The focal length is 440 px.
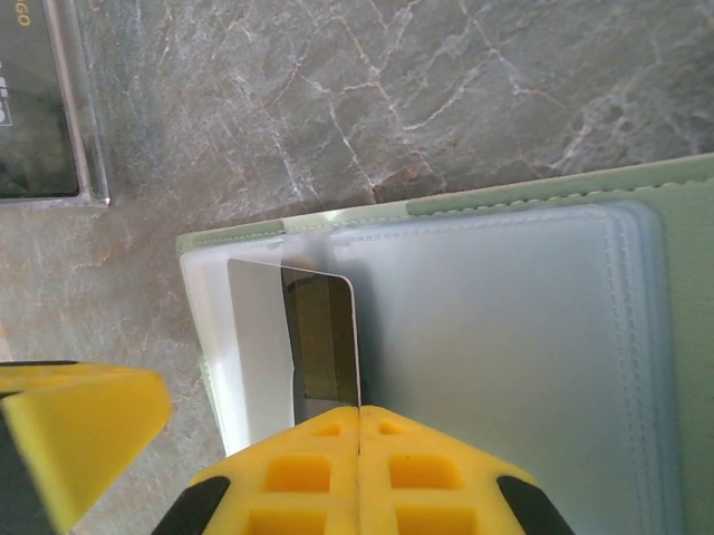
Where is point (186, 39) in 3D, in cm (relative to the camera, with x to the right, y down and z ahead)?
(-5.2, -6.7, 12.9)

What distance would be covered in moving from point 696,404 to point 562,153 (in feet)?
0.14

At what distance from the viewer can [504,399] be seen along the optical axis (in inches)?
3.28

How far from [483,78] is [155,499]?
293mm

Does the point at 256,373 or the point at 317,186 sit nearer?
the point at 317,186

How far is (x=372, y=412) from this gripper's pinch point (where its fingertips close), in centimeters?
1.0

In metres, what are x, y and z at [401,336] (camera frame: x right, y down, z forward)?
(0.009, 0.016, 0.094)

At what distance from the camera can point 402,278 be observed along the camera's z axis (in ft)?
0.30

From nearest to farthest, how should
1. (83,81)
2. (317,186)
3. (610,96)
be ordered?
(610,96) < (317,186) < (83,81)

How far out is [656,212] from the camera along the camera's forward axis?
6.4 centimetres

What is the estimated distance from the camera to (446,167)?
8.5cm

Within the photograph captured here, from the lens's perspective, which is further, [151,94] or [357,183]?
[151,94]

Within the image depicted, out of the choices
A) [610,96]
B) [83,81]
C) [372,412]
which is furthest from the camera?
[83,81]

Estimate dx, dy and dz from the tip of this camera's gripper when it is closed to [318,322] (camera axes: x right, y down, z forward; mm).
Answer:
(-11, -21, 12)

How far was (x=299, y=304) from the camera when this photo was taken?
0.361ft

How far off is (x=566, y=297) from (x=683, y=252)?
0.02 meters

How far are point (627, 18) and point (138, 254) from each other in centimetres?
18.8

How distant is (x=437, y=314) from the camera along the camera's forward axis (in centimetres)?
8.8

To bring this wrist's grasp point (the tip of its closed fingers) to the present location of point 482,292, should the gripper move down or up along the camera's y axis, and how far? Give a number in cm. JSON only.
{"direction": "up", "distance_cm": 3.0}

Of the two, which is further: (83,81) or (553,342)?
(83,81)

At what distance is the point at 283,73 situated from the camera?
10.7cm

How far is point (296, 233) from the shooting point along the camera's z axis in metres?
0.12

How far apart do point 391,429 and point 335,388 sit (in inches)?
1.07

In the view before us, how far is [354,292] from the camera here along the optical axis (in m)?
0.10

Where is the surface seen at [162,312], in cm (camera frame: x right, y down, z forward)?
(-8.6, 2.1, 18.8)

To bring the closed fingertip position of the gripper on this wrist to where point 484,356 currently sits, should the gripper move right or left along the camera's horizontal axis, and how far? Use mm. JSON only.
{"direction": "right", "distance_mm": 23}

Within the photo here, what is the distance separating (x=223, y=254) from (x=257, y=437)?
0.197ft
